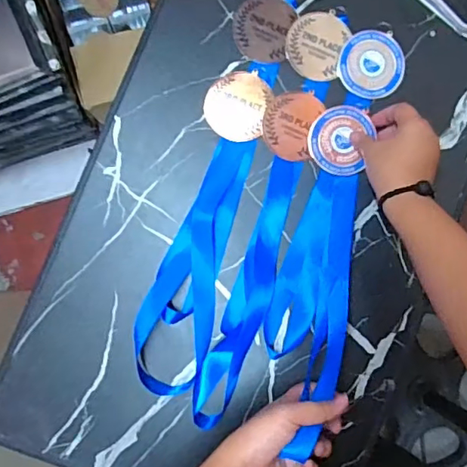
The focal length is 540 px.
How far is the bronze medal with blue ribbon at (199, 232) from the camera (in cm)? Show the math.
Edge pixels: (239, 71), (156, 394)
Real size ≈ 35.5 cm
Size in the image = √((239 − 156)² + (394 − 71)²) = 333 px
Distance from the camera = focal length × real size ÷ size in the image = 540 × 35.5 ÷ 333 = 57.6 cm
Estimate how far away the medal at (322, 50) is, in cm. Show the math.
Edge pixels: (318, 11), (318, 81)
Real size ≈ 7.7 cm
Size in the image = 81 − 11 = 70 px
Distance from the camera = focal length × real size ÷ size in the image = 540 × 7.7 ÷ 70 = 59.4 cm
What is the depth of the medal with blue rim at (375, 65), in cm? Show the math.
Edge pixels: (371, 30), (371, 100)
Real size ≈ 7.8 cm
Size in the image = 100 − 30 = 70 px
Distance from the camera = focal length × real size ÷ size in the image = 540 × 7.8 ÷ 70 = 60.2 cm
